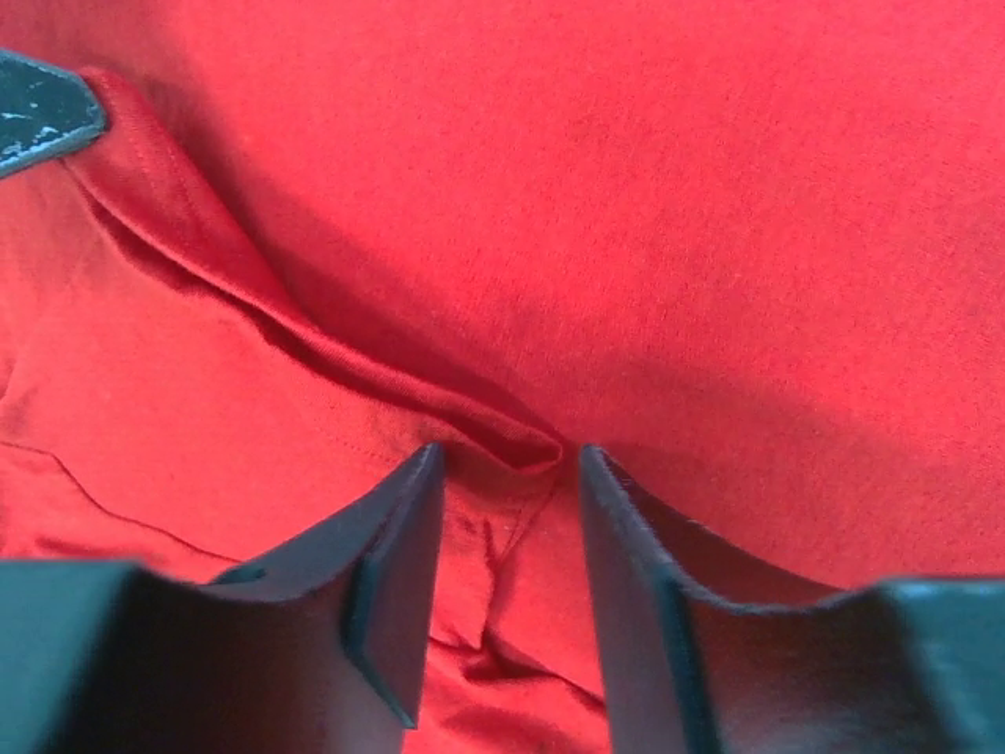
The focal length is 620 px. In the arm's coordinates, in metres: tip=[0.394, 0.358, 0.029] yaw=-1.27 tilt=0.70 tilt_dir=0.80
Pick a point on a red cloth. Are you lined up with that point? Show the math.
Red cloth: at (688, 236)
Going straight down, the gripper lands at: (518, 452)
Gap right in the image ~ 0.037 m
Gap up in the image ~ 0.053 m
Image right, in the arm's axes = (cos(yaw), sin(yaw)) = (cos(-1.27), sin(-1.27)) = (0.296, -0.955)
Image up, in the arm's axes = (-sin(yaw), cos(yaw)) = (0.955, 0.296)
Move = gap right * image right + gap up * image up = 0.037 * (0.296, -0.955) + 0.053 * (0.955, 0.296) = (0.062, -0.020) m
Goal = tip + move = (0.394, 0.358) + (0.062, -0.020) = (0.456, 0.338) m
Distance to move = sqrt(0.062**2 + (-0.020)**2) = 0.065 m
Lined up (within 0.02 m)? 0.065 >= 0.02, so no
